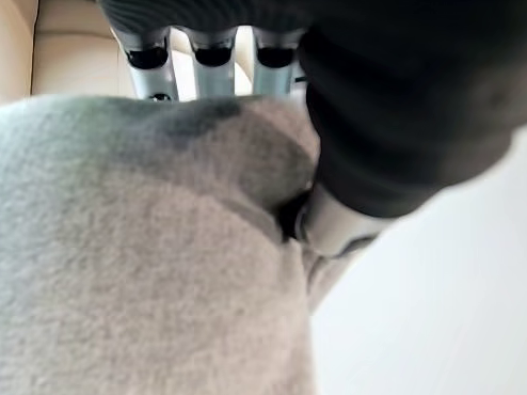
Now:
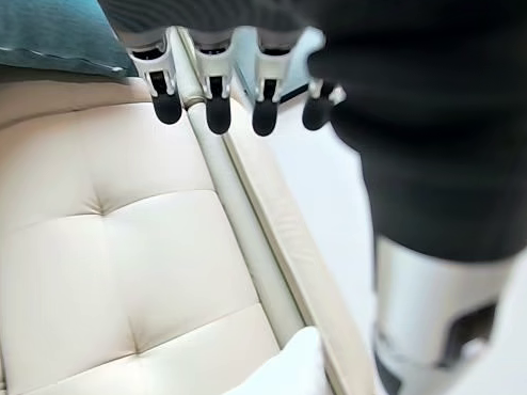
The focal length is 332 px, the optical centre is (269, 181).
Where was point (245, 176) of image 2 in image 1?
hidden
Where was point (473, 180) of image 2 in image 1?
on the gripper
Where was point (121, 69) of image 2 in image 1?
out of view
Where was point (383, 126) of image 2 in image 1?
on the gripper
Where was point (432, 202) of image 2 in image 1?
on the gripper
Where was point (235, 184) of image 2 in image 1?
hidden
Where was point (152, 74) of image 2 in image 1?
on the gripper
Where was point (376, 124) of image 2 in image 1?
on the gripper
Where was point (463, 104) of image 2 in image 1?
on the gripper
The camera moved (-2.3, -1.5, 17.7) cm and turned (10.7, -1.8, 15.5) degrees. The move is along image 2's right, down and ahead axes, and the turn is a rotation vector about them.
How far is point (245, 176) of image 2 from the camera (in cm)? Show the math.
In image 1: hidden, so can't triangulate
Depth by eye ≈ 60.5 cm
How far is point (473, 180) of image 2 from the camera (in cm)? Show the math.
In image 1: it moves with the camera, so can't triangulate
Depth by eye ≈ 4.9 cm
